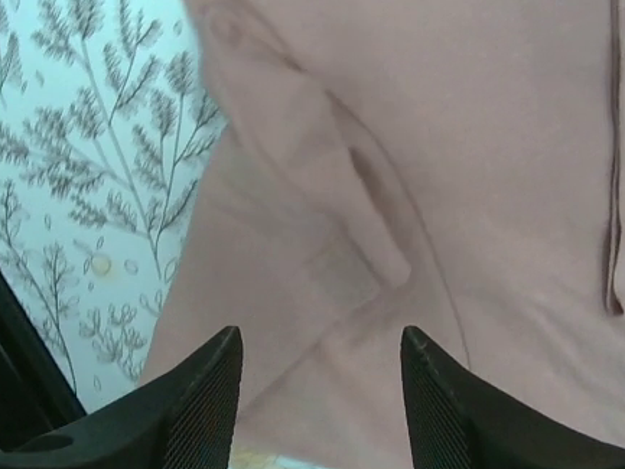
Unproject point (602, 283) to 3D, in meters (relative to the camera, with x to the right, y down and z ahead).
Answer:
(0.111, 0.019, 0.214)

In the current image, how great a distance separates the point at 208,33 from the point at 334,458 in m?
0.185

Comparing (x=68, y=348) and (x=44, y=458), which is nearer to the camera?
(x=44, y=458)

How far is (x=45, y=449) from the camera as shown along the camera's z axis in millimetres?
70

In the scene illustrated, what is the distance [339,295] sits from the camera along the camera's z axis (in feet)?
0.733

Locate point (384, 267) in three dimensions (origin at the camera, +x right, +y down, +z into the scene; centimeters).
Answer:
(2.6, 1.2, 20.6)

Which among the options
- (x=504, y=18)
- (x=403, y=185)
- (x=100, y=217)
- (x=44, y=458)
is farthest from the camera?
(x=100, y=217)

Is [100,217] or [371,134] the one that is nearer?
[371,134]

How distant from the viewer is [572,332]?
0.220m

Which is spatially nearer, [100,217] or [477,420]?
[477,420]

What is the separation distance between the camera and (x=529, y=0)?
0.192 meters

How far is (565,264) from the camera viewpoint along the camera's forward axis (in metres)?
0.213

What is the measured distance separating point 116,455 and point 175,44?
180mm

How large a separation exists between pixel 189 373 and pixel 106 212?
0.148 meters

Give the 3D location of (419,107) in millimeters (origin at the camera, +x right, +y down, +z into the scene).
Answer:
(39, -46, 207)

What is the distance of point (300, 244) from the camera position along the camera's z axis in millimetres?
220

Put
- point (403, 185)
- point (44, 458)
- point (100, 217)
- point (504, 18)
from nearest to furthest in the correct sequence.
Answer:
point (44, 458), point (504, 18), point (403, 185), point (100, 217)

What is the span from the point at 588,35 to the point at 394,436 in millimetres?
174

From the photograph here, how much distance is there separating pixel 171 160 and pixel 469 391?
16.5 centimetres

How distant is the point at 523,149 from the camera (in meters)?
0.205

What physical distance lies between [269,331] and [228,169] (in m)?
0.068

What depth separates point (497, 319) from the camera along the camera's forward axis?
0.223 meters

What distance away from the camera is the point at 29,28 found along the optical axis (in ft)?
0.728
